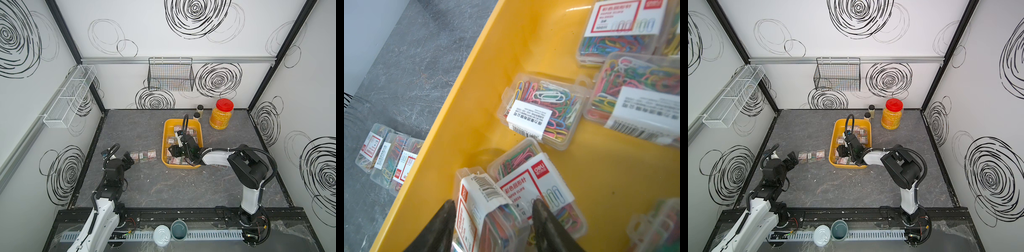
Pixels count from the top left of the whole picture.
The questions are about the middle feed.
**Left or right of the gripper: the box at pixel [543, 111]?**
right

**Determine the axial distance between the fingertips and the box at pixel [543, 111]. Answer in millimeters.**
Around 50 mm to go.

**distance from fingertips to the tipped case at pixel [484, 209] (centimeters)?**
roughly 0.8 cm

